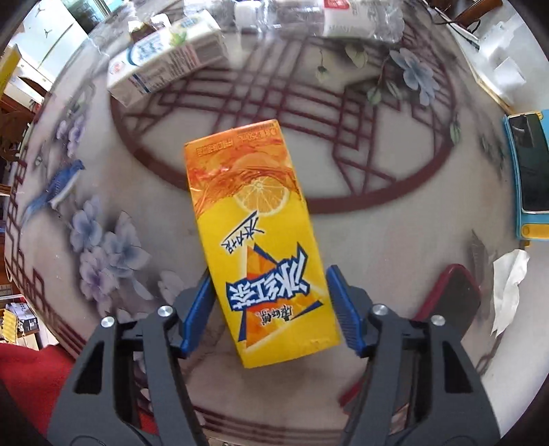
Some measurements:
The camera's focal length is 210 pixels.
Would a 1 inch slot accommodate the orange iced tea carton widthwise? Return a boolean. false
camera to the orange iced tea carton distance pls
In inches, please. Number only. 4.0
